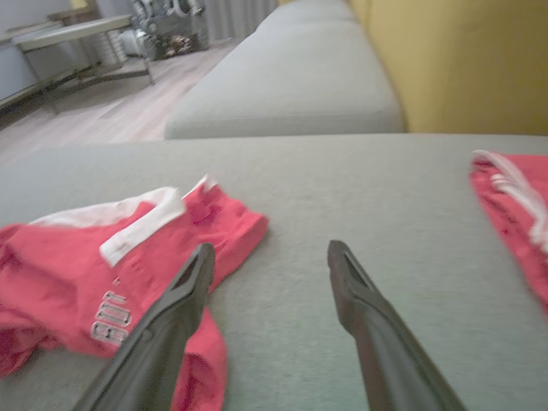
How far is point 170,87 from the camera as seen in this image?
2181 millimetres

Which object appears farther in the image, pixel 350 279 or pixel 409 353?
pixel 350 279

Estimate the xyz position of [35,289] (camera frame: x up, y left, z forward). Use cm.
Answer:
(-6.4, 18.2, 20.0)

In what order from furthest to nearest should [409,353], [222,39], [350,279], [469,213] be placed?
[222,39]
[469,213]
[350,279]
[409,353]

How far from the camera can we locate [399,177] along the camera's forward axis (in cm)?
32.2

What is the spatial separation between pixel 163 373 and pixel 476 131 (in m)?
0.64

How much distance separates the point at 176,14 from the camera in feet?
9.92

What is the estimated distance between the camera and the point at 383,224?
265mm

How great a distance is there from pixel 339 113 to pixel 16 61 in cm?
254.7

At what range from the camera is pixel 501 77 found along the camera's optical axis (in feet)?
1.53

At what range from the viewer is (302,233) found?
10.45 inches

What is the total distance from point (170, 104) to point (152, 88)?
0.48m

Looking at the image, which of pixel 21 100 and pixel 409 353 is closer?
pixel 409 353

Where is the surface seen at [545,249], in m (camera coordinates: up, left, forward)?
(-0.032, -0.197, 0.199)

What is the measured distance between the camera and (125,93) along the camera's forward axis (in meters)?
2.16

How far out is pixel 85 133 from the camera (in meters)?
1.62

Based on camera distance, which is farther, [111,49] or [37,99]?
[111,49]

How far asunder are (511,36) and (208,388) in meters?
0.60

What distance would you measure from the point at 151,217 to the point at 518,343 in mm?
272

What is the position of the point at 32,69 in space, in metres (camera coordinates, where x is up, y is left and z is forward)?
(0.927, 1.639, 1.871)

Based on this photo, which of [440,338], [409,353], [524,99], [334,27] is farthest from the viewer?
[334,27]

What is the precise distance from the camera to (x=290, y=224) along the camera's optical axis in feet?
0.91

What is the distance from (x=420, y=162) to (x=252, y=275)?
250mm
